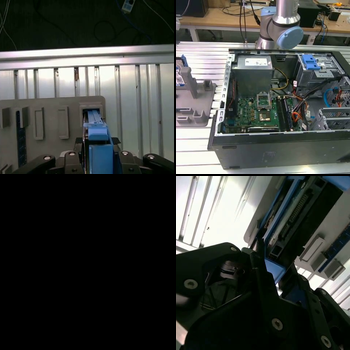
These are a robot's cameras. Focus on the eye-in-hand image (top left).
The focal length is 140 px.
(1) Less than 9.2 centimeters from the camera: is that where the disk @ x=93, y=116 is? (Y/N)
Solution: N
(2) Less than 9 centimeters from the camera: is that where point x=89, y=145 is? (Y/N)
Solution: N
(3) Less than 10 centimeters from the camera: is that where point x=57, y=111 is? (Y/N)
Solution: N
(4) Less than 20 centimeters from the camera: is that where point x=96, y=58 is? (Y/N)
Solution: N
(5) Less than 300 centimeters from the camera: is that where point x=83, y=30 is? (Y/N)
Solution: Y
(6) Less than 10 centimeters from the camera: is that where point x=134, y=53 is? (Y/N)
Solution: N
